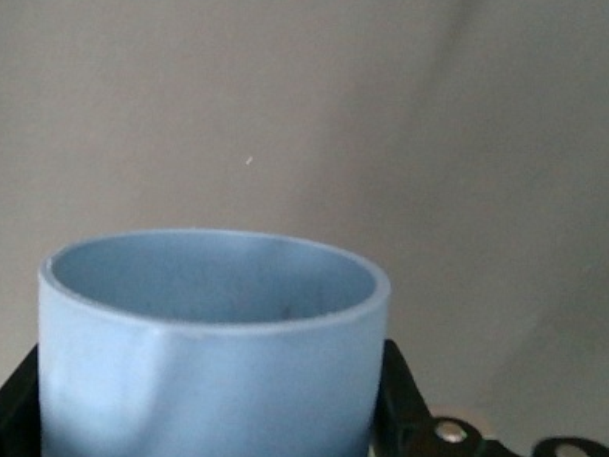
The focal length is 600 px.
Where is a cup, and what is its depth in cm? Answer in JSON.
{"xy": [209, 358], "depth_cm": 10.3}
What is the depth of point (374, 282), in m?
0.142
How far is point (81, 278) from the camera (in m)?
0.156
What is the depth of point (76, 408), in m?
0.114
